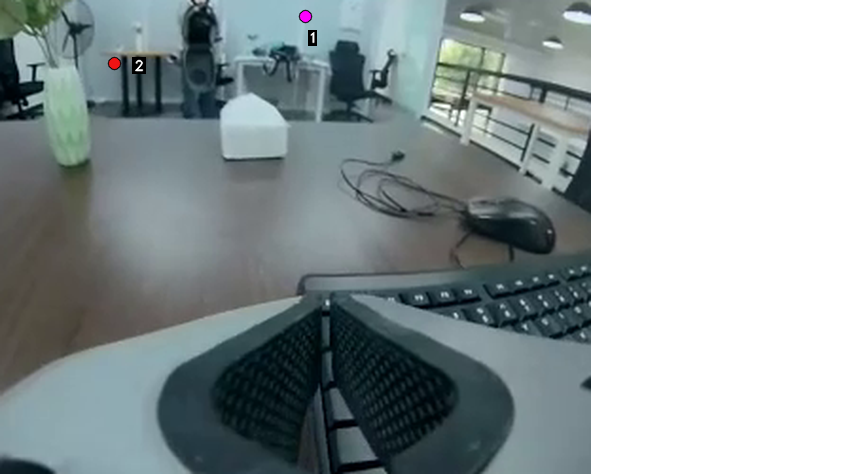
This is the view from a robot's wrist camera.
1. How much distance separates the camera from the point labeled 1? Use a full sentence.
The distance from the camera to the point labeled 1 is 275cm.
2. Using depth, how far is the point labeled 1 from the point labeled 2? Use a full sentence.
The 3D distance between the point labeled 1 and the point labeled 2 comes to 249cm.
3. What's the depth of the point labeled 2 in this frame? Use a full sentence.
From the viewpoint of this photo, the point labeled 2 is 279cm away.
